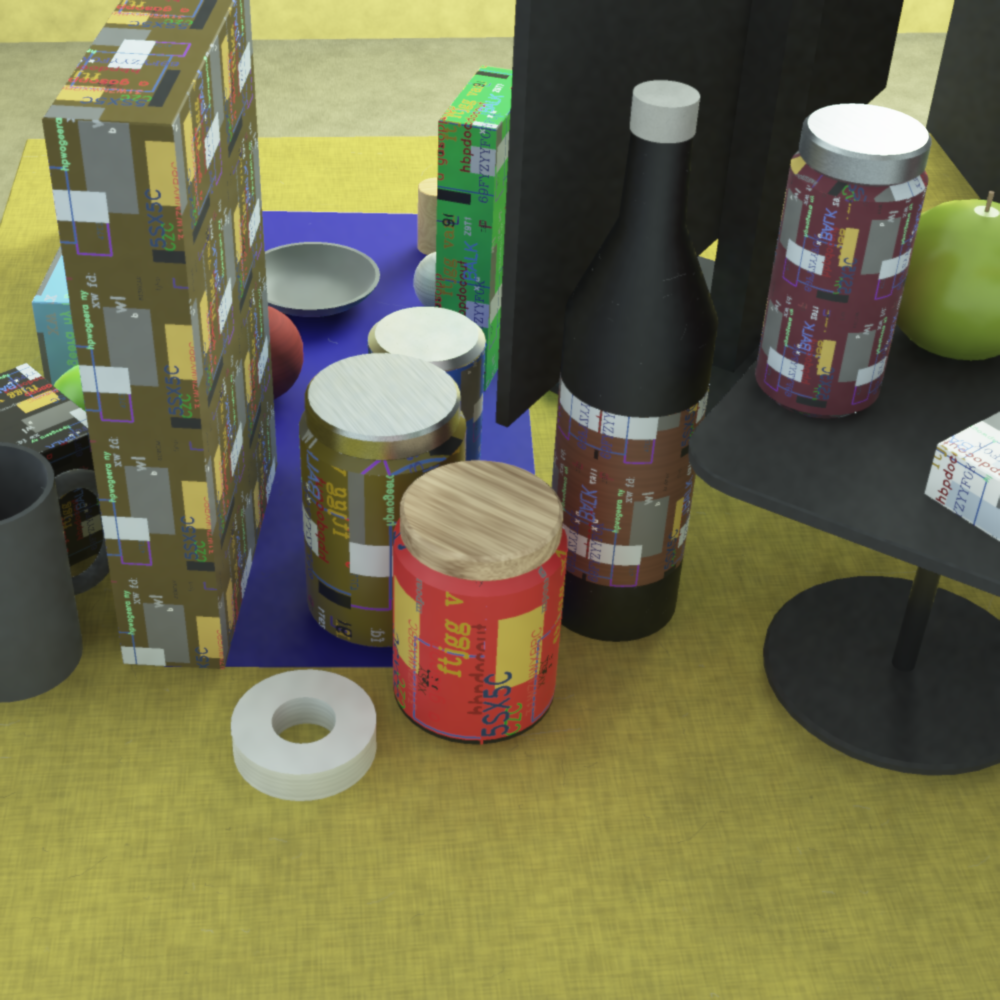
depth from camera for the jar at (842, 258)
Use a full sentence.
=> The image puts the jar at (842, 258) at a depth of 67.5 cm.
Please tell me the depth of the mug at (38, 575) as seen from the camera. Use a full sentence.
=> From the viewpoint of this photo, the mug at (38, 575) is 75.7 cm away.
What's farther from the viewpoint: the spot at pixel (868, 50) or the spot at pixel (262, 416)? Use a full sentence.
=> Of the spot at pixel (868, 50) and the spot at pixel (262, 416), the camera is farther from the spot at pixel (868, 50).
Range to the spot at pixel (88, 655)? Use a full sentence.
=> The distance between the lens and the spot at pixel (88, 655) is 82.1 cm.
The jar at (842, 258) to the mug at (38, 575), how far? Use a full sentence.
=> The distance from the jar at (842, 258) to the mug at (38, 575) is 41.3 cm.
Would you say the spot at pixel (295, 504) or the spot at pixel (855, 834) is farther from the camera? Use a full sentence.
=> Of the spot at pixel (295, 504) and the spot at pixel (855, 834), the camera is farther from the spot at pixel (295, 504).
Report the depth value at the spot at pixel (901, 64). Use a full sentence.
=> From the lens, the spot at pixel (901, 64) is about 377.2 cm away.
